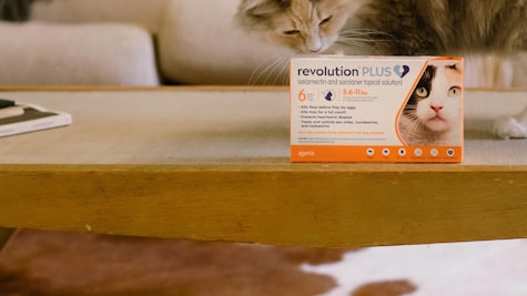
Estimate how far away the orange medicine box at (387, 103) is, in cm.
102.2
